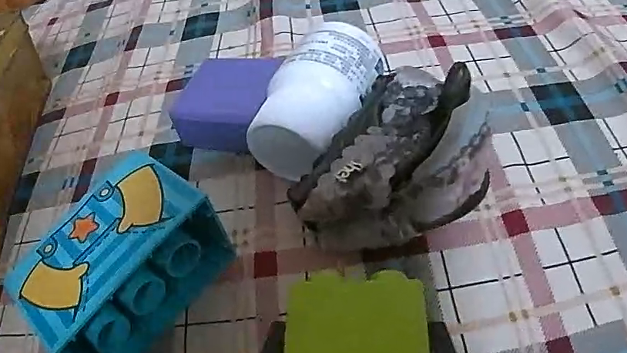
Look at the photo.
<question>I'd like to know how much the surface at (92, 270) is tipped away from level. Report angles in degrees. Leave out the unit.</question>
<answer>1</answer>
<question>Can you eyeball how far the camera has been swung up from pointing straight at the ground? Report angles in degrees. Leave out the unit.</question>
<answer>42</answer>
